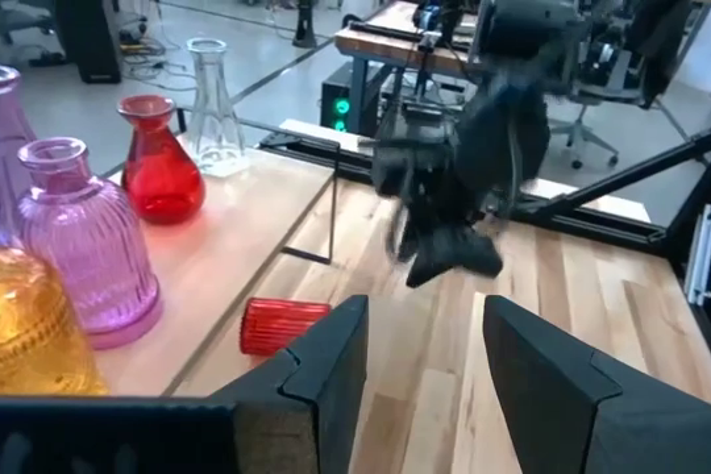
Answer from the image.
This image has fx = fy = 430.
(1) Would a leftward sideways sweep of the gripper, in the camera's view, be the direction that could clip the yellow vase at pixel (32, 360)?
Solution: yes
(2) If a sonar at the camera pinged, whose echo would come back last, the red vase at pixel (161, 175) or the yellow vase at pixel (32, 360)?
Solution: the red vase
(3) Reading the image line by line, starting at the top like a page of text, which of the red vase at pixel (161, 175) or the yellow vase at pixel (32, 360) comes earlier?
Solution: the red vase
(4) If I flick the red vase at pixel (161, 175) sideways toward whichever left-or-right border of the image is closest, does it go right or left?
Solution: left
